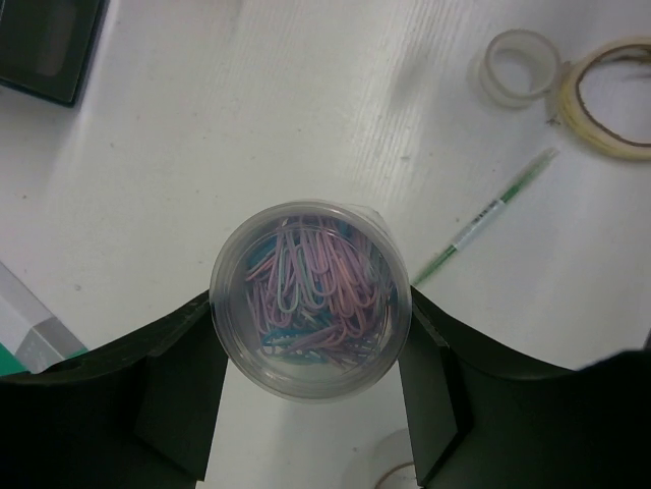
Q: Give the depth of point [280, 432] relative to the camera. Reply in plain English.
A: From the look of it, point [280, 432] is 0.334 m from the camera.
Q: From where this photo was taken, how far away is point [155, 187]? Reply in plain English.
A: Seen from the camera, point [155, 187] lies at a depth of 0.339 m.
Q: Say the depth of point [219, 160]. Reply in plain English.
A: The estimated depth of point [219, 160] from the camera is 0.328 m.
